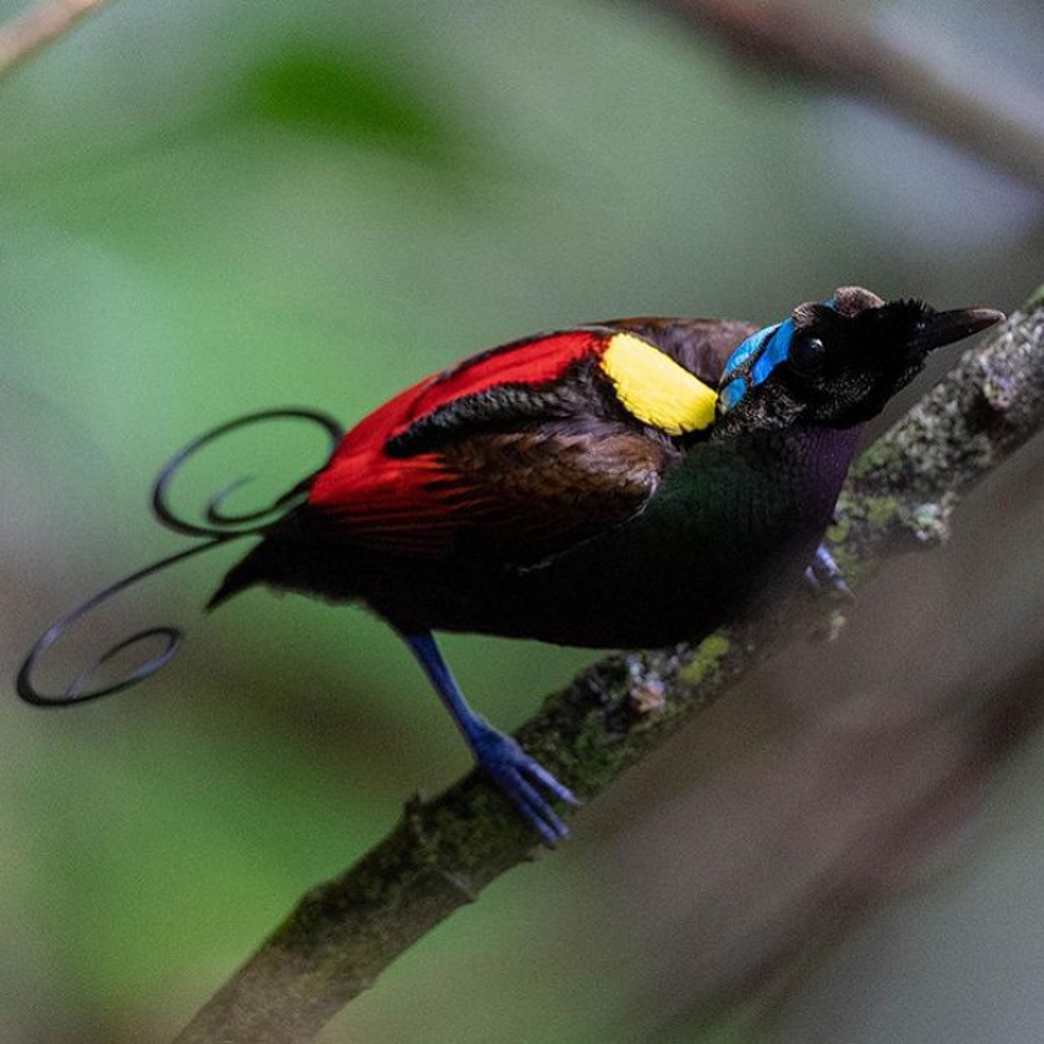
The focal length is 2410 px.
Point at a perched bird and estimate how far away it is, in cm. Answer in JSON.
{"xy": [594, 488], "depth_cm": 43.5}
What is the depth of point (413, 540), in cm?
45.5
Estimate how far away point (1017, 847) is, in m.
0.44
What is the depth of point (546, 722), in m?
0.49
